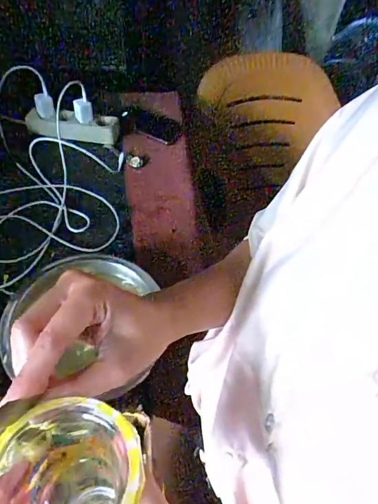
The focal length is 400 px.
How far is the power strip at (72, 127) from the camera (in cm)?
87.4
